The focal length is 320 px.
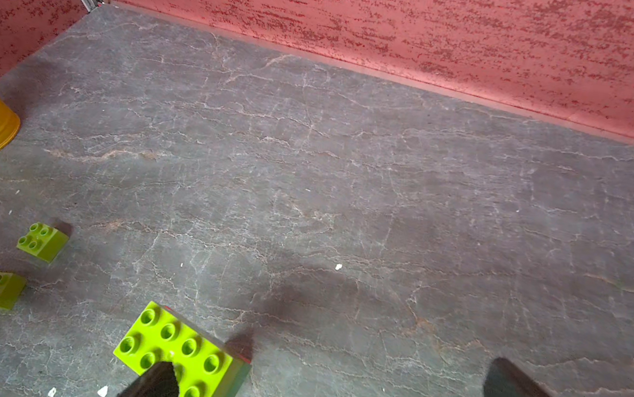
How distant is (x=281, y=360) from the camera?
0.983 ft

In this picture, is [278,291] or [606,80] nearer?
[278,291]

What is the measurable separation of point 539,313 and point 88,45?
2.543ft

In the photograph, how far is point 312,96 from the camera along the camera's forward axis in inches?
18.77

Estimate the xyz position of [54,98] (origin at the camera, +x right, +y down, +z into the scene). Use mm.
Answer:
(-414, -148, 524)

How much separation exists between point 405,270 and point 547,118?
0.931 ft

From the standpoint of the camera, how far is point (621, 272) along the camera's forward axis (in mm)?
309

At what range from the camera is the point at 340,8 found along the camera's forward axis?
0.46 meters

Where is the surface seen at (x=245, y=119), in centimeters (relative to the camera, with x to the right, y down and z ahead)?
(-10.2, -10.5, 46.4)

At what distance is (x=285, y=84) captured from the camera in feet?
1.62

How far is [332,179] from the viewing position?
39.8cm

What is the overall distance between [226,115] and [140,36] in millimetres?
280

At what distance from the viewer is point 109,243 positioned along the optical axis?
38.0cm

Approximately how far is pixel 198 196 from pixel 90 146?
0.634 feet

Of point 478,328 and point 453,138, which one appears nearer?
point 478,328

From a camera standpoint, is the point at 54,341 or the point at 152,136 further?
the point at 152,136

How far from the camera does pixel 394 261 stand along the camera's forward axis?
338 mm

